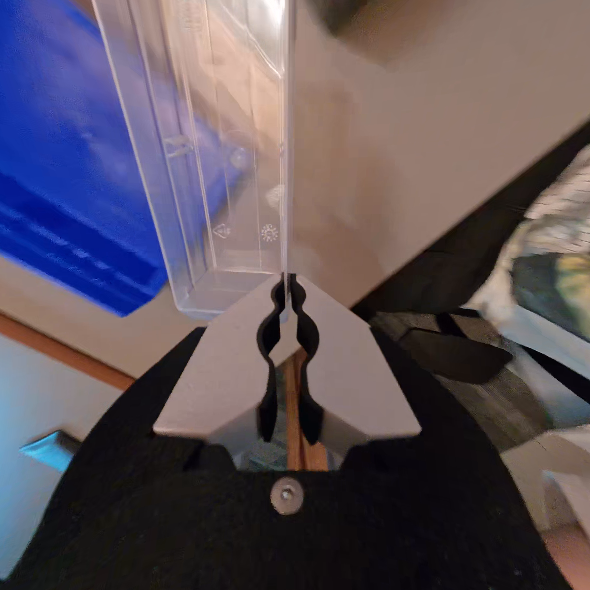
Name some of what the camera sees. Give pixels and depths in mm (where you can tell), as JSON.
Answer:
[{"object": "pale table", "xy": [406, 153], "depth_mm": 325}, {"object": "clear plastic drawer", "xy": [209, 135]}]

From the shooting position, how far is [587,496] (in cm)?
33.7

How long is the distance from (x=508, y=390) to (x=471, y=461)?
215.2cm

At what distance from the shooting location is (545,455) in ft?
6.737

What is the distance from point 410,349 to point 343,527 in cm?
54.7

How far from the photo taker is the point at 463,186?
0.347 m

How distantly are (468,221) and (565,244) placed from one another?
0.118m

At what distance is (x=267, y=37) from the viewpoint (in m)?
0.143

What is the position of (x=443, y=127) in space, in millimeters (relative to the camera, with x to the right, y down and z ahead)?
(161, -182, 314)

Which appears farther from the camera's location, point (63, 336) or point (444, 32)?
point (63, 336)

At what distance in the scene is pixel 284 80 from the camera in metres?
0.103

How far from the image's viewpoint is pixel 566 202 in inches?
14.97

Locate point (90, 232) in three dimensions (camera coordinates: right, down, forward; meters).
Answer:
(-0.253, -0.077, 0.339)

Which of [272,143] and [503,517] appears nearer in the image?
[503,517]

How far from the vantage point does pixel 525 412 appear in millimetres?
1829

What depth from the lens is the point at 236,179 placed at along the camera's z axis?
0.172 m

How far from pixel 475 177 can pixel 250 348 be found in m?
0.376

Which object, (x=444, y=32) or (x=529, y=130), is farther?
(x=529, y=130)
